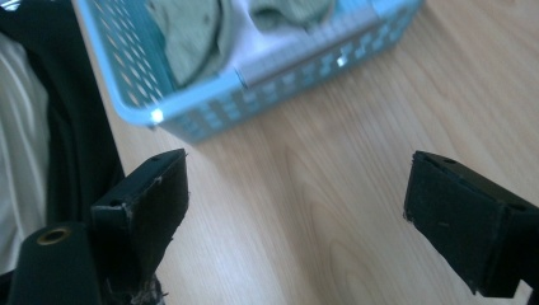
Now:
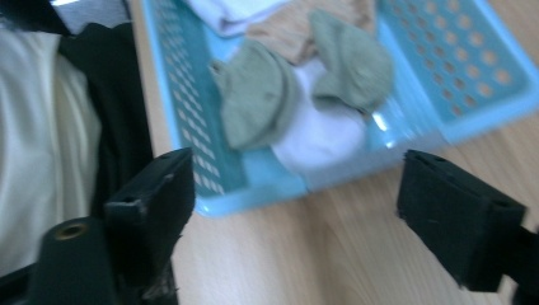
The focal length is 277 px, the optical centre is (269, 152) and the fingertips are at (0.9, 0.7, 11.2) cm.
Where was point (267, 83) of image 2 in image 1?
[202, 5]
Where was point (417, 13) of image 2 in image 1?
out of view
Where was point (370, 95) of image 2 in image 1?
[311, 7]
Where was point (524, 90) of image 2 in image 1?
out of view
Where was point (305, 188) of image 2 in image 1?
[240, 82]
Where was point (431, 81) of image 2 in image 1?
out of view
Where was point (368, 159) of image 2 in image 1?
[300, 41]
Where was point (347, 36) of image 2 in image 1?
out of view
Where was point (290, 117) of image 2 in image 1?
[232, 39]
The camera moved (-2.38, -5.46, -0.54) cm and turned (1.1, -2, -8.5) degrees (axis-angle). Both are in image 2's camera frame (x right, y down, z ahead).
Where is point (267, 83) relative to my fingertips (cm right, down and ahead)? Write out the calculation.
In image 1: (202, 5)
Lens distortion: small
With the camera's turn undone = (202, 5) rotated by (-1.1, 2, 8.5) degrees = (234, 5)
Parallax in y = 5 − 83 = -78 px
Pixels from centre = 5 − 152 = -147 px
Depth = (focal length × move down − pixels from centre × move ahead) / parallax = (277 × (-5.46) − (-147) × (-0.54)) / (-78) = (-1512.42 − 79.38) / (-78) = -1591.8 / (-78) = 20.4 cm
Right of the camera = (x − centre x) × depth / focal length = (267 − 269) × 20.4 / 277 = -0.1 cm
Down from the camera = (y − centre y) × depth / focal length = (83 − 152) × 20.4 / 277 = -5.1 cm
From the fingertips = (right, down, depth) − fingertips = (-0.1, -5.1, 20.4) − (0.9, 0.7, 11.2) = (-1.0, -5.8, 9.2) cm
Would the fingertips close on that exact spot? no
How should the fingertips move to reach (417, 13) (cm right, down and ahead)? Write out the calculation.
In image 1: out of view, so can't triangulate
Depth ≈ 22.3 cm
Right of the camera ≈ 12.1 cm
Down from the camera ≈ -11.3 cm
From the fingertips = (right, down, depth) − fingertips = (12.1, -11.3, 22.3) − (0.9, 0.7, 11.2) = (11.2, -12.0, 11.1) cm
Would the fingertips close on that exact spot? no
